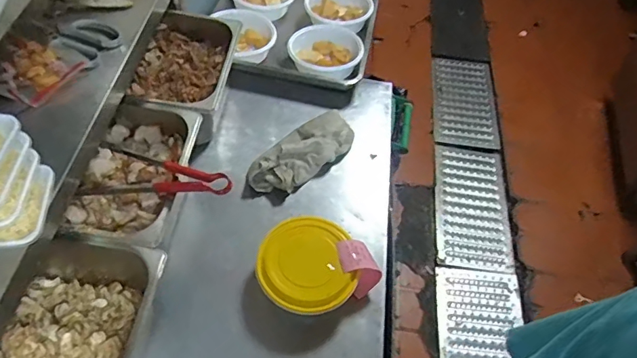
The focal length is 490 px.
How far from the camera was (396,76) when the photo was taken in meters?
2.738

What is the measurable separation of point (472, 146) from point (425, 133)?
229mm

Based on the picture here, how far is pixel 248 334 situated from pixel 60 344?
27.5 cm

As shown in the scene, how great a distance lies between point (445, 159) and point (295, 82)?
124.4cm

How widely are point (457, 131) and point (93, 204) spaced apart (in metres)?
1.880

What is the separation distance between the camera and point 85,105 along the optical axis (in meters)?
0.745

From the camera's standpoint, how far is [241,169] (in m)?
1.003

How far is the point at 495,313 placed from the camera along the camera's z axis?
178.3cm

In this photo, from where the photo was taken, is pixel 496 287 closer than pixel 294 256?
No

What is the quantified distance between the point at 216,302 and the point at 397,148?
0.870 m

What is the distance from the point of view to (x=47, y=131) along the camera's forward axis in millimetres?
722

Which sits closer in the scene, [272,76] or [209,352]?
[209,352]

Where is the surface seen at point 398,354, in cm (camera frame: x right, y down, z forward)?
(26.0, 57.3, 160.6)

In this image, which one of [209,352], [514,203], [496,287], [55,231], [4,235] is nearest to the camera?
[4,235]

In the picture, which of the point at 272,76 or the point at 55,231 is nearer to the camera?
the point at 55,231

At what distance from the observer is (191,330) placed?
2.590ft

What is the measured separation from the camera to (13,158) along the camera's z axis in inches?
22.35

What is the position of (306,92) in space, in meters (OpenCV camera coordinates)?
(-0.028, -0.206, 1.170)

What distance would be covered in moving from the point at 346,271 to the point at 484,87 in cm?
205.8

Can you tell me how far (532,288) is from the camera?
1.854 metres

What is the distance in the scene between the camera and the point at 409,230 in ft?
6.360

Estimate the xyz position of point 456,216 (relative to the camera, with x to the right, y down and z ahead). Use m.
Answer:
(0.571, 0.156, 2.033)

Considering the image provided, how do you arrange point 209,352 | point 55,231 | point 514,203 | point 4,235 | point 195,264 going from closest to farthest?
point 4,235 → point 55,231 → point 209,352 → point 195,264 → point 514,203
